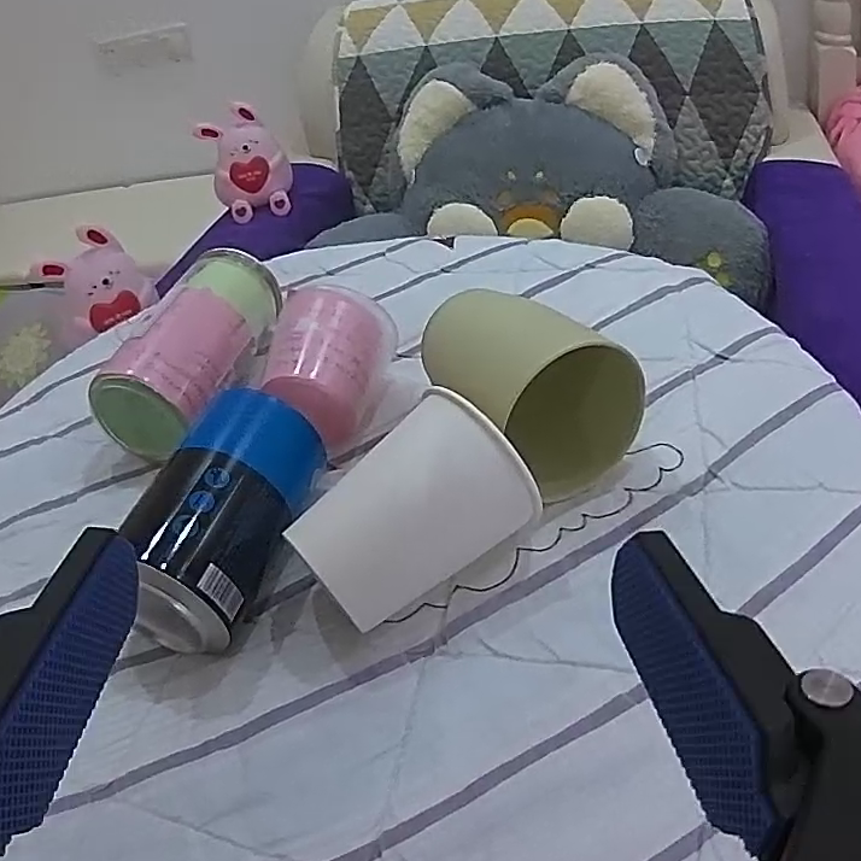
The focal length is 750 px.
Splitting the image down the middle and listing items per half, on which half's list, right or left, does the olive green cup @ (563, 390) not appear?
left
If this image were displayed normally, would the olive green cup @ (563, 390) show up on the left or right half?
right
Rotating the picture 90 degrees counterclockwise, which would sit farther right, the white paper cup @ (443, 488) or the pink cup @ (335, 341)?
the white paper cup
